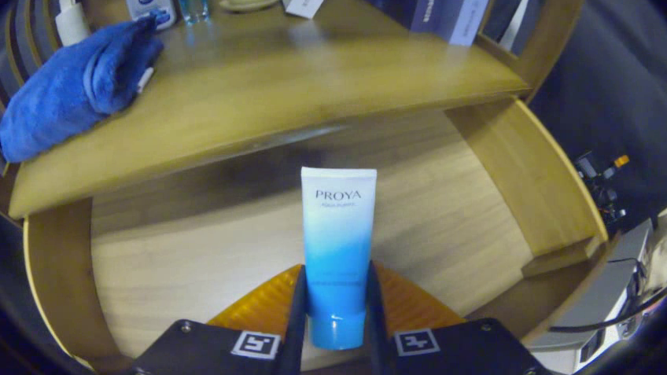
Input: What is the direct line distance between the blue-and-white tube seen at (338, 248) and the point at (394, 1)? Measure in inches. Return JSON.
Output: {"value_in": 12.1}
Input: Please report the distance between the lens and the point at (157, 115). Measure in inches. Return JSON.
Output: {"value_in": 5.6}
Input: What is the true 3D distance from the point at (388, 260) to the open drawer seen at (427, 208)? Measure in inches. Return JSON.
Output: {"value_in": 2.8}
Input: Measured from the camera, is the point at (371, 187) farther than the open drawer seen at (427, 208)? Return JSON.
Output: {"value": false}
